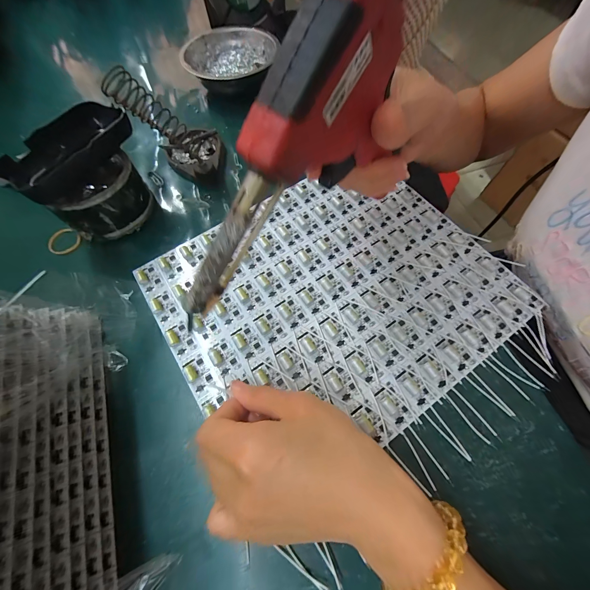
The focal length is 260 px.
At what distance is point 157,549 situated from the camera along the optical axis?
0.545 ft

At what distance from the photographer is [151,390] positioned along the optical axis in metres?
0.20

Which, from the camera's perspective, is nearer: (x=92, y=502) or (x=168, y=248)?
(x=92, y=502)

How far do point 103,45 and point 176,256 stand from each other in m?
0.82

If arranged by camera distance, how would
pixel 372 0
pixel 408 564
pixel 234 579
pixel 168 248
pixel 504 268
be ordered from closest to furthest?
pixel 372 0
pixel 408 564
pixel 234 579
pixel 504 268
pixel 168 248

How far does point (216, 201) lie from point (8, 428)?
0.24m

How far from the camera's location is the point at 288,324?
0.723 feet

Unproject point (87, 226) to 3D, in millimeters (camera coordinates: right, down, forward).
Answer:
(-192, -63, 236)

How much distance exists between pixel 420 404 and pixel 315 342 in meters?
0.09

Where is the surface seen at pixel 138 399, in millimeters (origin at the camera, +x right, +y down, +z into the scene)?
(-123, 82, 201)

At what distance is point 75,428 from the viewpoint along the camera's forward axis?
17.5cm

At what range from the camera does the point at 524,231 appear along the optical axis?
0.779ft

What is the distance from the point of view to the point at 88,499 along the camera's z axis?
0.548 feet

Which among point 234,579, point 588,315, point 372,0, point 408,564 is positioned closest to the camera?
point 372,0

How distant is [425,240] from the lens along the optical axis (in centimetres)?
25.2

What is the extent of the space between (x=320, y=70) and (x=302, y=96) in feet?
0.04

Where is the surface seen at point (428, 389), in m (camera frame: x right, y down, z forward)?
(0.104, 0.073, 0.199)

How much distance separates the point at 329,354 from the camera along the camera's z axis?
0.21 metres

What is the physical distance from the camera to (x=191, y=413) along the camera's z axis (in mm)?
198

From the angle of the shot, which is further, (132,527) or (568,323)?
(568,323)

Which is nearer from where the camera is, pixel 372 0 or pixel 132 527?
pixel 372 0

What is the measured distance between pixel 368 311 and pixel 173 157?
0.928ft

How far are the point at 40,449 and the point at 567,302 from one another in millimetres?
384
